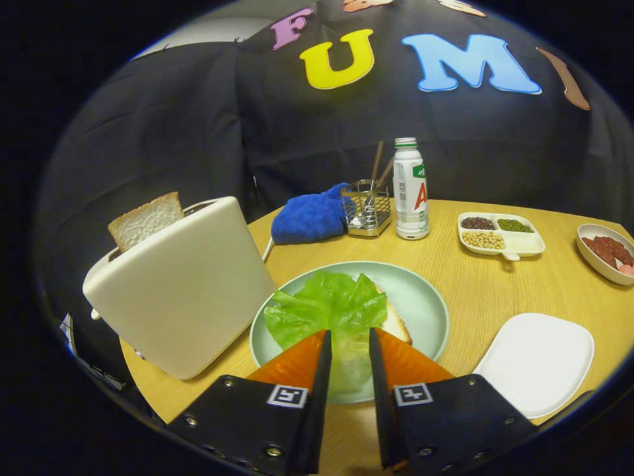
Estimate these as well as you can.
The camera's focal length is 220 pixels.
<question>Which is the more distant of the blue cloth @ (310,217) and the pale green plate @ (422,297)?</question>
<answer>The more distant is the blue cloth.</answer>
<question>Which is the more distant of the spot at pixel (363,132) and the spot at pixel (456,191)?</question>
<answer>The more distant is the spot at pixel (363,132).</answer>
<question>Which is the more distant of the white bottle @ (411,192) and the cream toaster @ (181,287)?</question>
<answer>The more distant is the white bottle.</answer>
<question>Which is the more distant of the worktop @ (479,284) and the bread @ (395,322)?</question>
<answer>The more distant is the worktop.</answer>
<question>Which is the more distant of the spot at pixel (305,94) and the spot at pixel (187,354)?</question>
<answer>The more distant is the spot at pixel (305,94).</answer>
